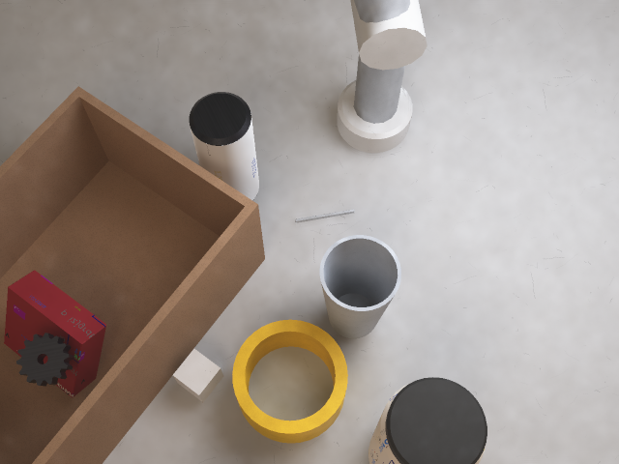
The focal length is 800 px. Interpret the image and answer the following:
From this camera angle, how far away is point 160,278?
2.472 ft

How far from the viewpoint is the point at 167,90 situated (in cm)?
84.2

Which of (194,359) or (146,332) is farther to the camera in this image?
(194,359)

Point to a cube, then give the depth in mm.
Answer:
[198,375], 689 mm

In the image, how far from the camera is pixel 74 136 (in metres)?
0.727

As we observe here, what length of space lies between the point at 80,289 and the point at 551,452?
44.7 centimetres

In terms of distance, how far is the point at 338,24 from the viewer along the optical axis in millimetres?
877

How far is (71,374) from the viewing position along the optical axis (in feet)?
2.215

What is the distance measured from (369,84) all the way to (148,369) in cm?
31.9

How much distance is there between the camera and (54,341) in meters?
0.637

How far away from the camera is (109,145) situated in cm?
75.9

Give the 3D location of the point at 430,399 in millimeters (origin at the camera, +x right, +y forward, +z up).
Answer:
(85, 566, -118)

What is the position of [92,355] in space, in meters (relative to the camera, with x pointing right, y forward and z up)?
(-0.185, 0.676, -0.105)

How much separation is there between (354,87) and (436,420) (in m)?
0.369

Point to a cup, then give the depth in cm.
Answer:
(358,283), 72.9 cm

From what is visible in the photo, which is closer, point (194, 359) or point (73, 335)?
point (73, 335)

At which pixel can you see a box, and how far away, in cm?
(55, 319), 65.5 cm

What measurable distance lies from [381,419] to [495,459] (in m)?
0.166

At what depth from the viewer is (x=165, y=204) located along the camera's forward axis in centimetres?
78.5
